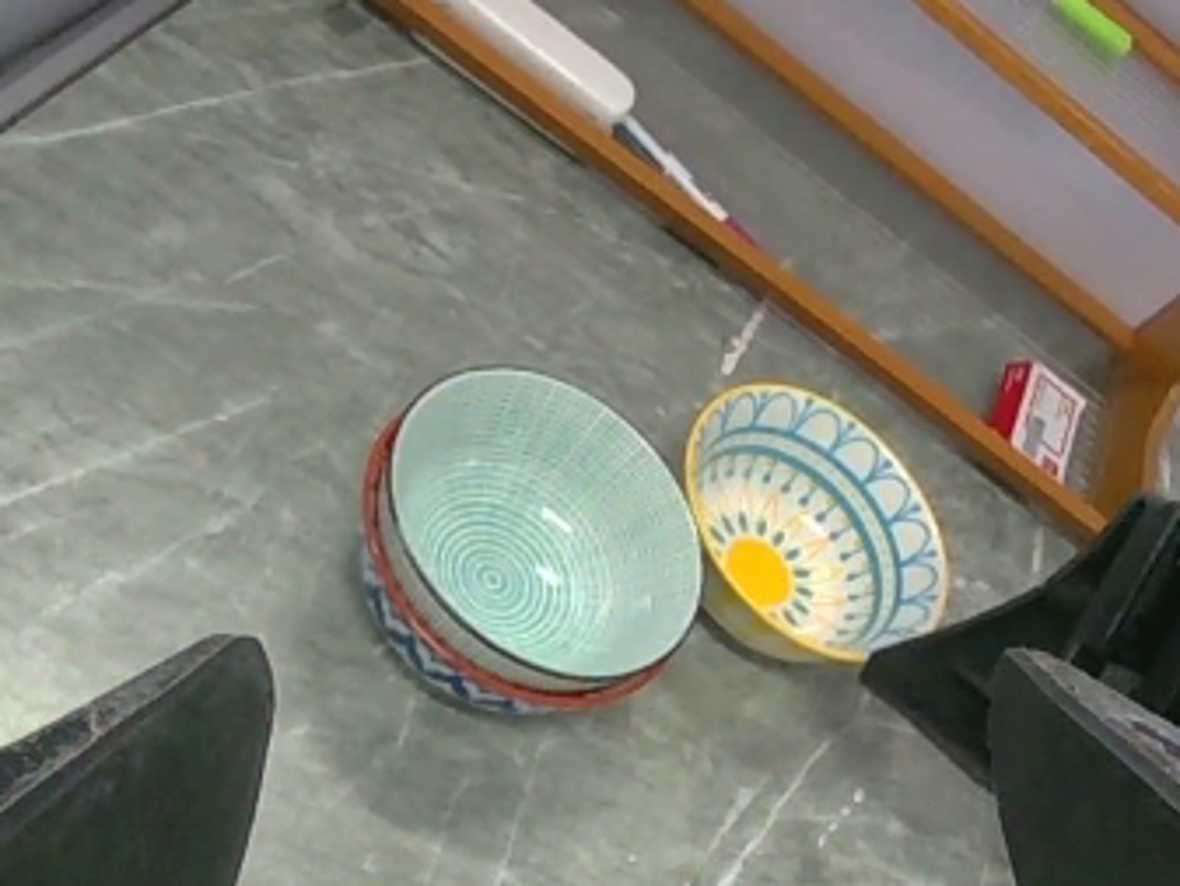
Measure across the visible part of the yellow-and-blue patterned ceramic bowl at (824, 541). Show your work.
Physical span ≈ 11.0 cm
Edge pixels: (796, 389), (837, 659)
Apparent span = √((837 − 796)² + (659 − 389)²) = 273 px
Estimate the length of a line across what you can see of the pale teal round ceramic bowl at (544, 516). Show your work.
Physical span ≈ 11.1 cm
Edge pixels: (419, 400), (669, 650)
Apparent span = √((669 − 419)² + (650 − 400)²) = 354 px
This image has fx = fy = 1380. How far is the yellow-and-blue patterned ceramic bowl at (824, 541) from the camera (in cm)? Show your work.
Depth = focal length × physical span ÷ apparent span = 1380 × 11.0 ÷ 273 = 55.6 cm
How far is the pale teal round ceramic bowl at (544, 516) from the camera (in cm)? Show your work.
Depth = focal length × physical span ÷ apparent span = 1380 × 11.1 ÷ 354 = 43.3 cm
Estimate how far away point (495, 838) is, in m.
0.445
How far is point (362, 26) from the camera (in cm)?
61.5
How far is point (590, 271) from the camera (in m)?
0.612
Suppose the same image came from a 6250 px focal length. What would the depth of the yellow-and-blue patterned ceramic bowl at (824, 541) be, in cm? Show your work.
Depth = focal length × physical span ÷ apparent span = 6250 × 11.0 ÷ 273 = 251.8 cm
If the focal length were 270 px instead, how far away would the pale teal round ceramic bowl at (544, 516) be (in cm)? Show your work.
Depth = focal length × physical span ÷ apparent span = 270 × 11.1 ÷ 354 = 8.5 cm
